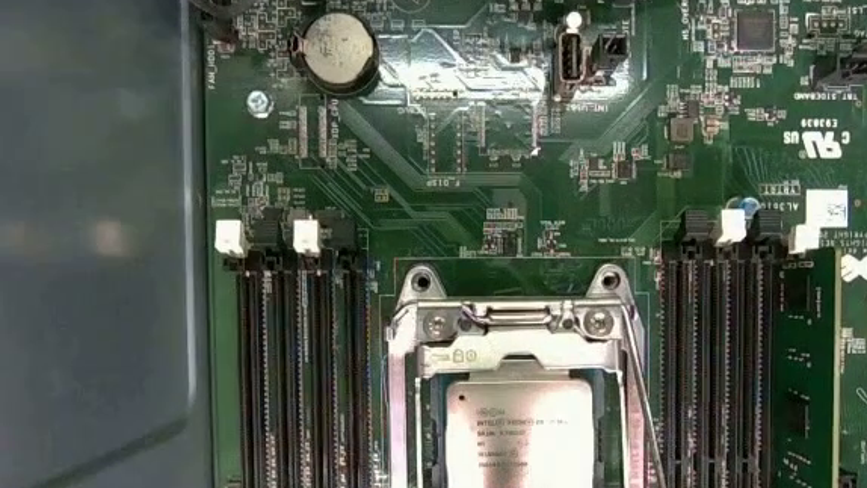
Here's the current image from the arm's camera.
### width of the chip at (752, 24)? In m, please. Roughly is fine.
0.01

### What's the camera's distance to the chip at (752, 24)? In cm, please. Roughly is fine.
18

